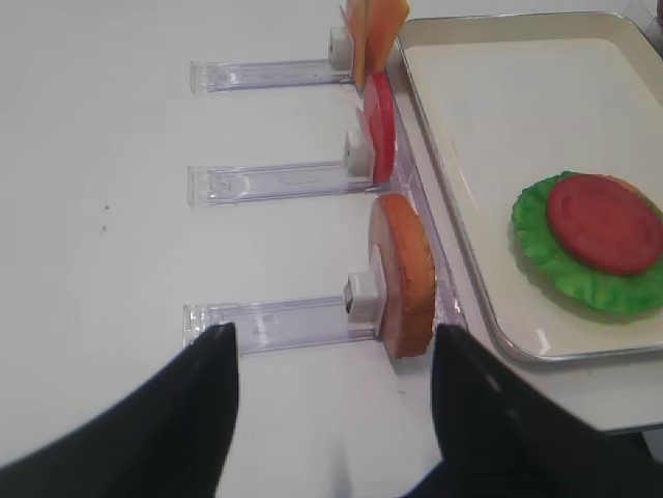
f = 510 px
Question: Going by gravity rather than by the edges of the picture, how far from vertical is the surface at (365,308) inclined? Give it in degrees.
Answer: 2

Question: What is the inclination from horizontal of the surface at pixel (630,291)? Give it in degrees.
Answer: 1

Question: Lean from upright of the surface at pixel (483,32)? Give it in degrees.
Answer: 19

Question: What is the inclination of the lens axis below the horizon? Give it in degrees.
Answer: 57

